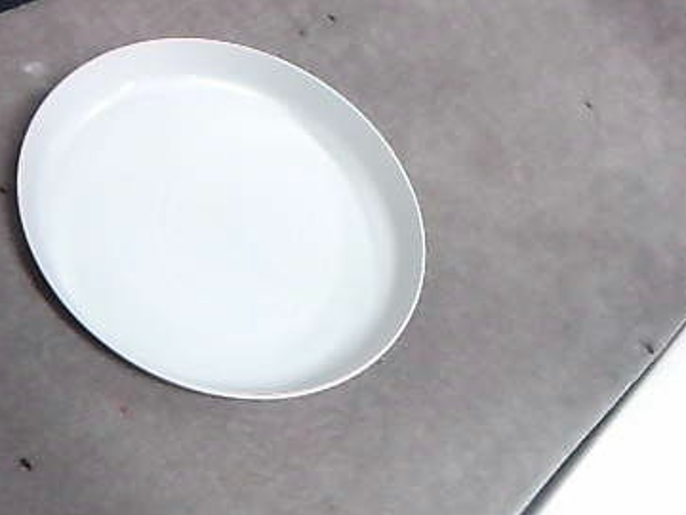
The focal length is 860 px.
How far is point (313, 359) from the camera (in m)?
0.384
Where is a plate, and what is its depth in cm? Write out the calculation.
Position in the image: (221, 214)
Opposite edges: (39, 110), (403, 329)
Size in the image = sqrt((403 - 39)**2 + (329 - 110)**2) = 425 px
Real size ~ 18.7 cm
Depth = focal length * real size / size in the image = 860 * 18.7 / 425 = 37.8 cm
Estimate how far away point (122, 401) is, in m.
0.352
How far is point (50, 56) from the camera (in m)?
0.408
